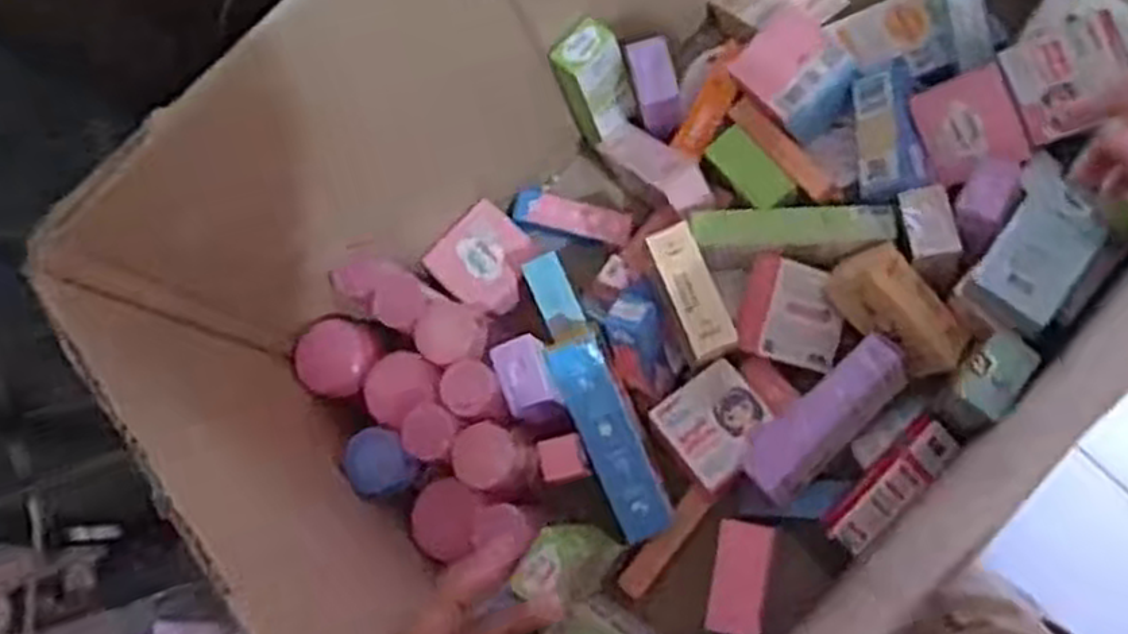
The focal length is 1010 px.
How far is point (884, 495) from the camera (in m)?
0.592
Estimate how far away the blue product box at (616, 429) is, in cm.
60.9
